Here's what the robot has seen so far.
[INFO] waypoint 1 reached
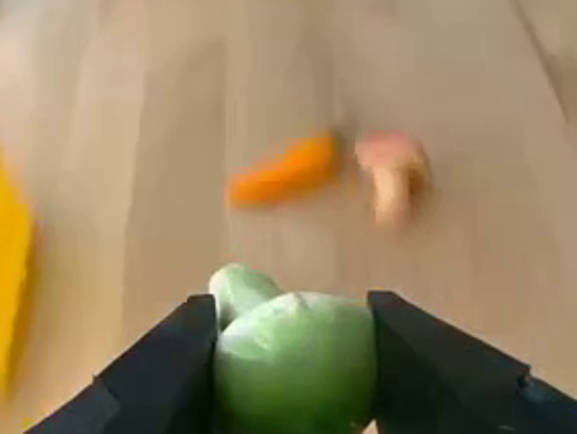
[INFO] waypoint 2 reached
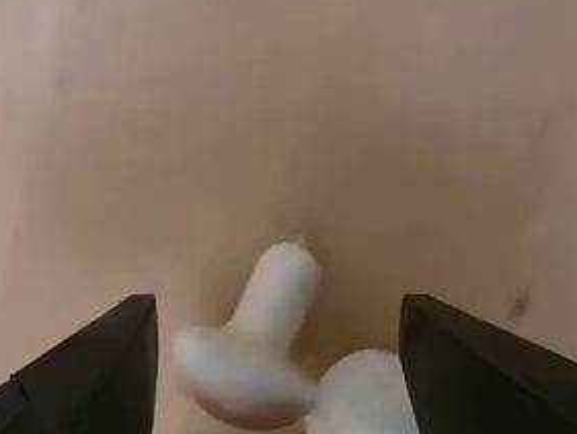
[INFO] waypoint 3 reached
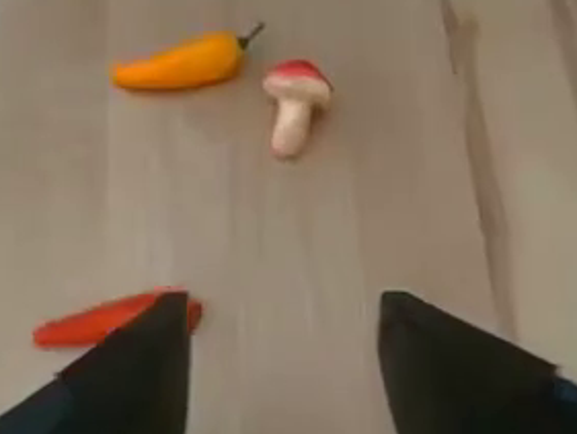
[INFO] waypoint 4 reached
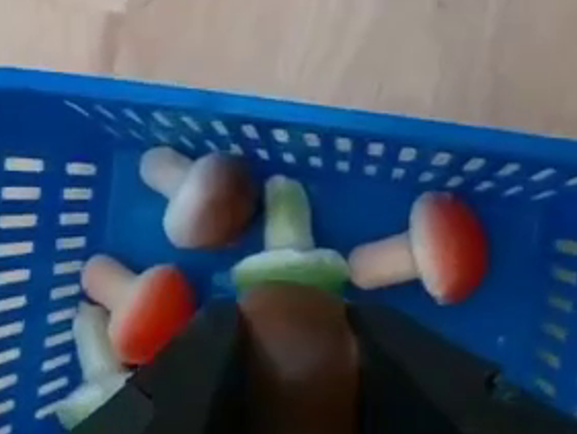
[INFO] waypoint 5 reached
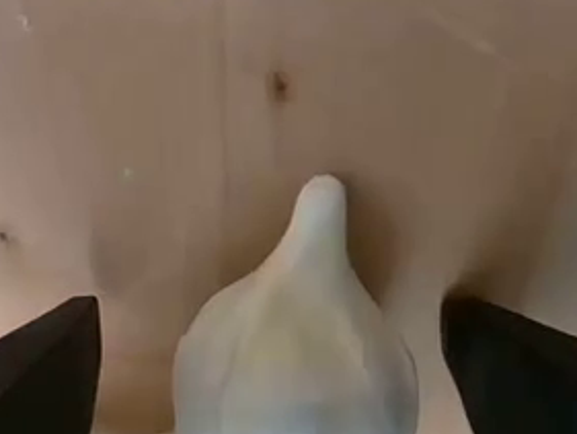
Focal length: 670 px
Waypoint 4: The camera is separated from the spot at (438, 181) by 0.17 meters.
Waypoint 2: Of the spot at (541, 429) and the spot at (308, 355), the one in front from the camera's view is the spot at (541, 429).
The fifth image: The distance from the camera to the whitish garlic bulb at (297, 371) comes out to 0.09 meters.
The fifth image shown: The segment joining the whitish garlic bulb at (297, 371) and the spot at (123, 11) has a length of 0.05 meters.
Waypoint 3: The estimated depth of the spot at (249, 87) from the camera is 0.27 meters.
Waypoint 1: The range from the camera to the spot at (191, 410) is 0.08 meters.
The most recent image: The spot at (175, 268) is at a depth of 0.10 meters.
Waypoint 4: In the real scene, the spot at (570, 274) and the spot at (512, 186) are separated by 0.03 meters, point to point.
